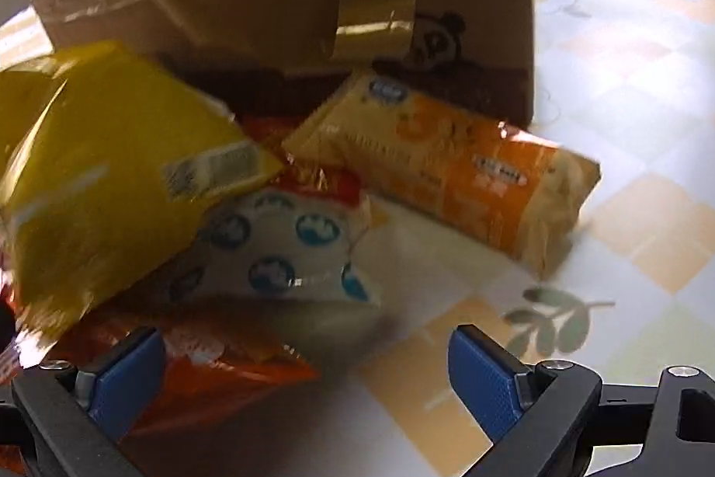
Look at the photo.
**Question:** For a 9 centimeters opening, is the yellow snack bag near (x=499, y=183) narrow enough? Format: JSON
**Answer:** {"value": true}

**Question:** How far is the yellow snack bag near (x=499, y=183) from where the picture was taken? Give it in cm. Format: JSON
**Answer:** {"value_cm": 22.1}

